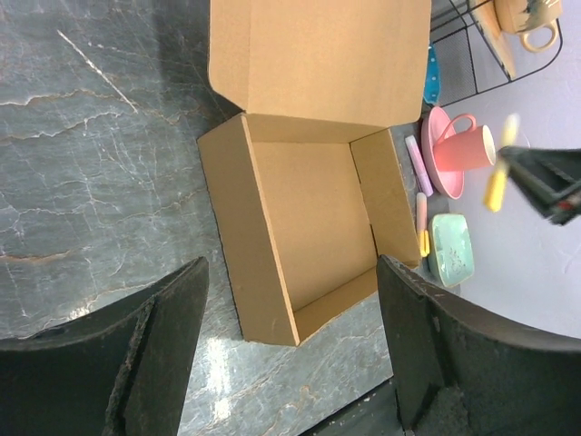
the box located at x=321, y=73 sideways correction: right: 26 mm
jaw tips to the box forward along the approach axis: 228 mm
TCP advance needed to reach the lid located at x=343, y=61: 259 mm
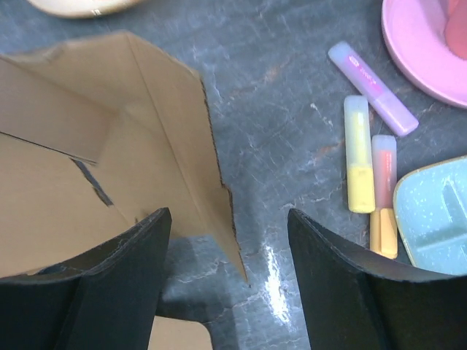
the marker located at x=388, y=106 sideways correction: right: 157 mm
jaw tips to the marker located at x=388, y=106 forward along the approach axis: 151 mm
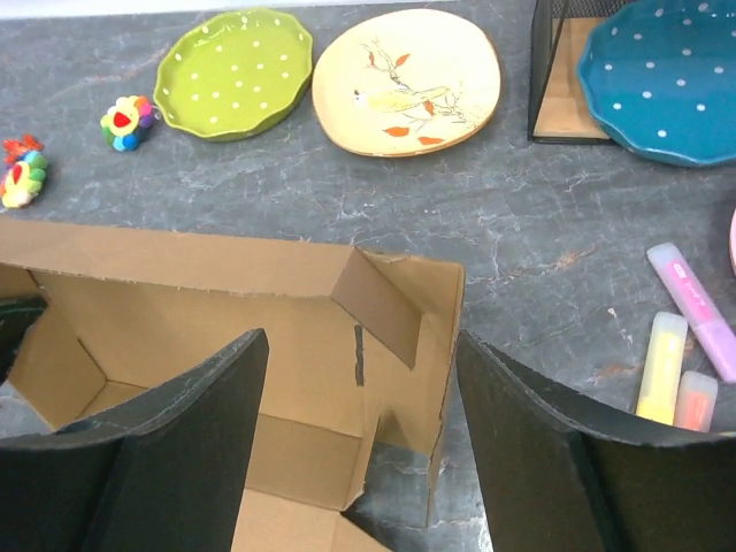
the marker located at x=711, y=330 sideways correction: right: 266 mm
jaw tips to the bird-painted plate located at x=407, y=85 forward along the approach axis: 390 mm
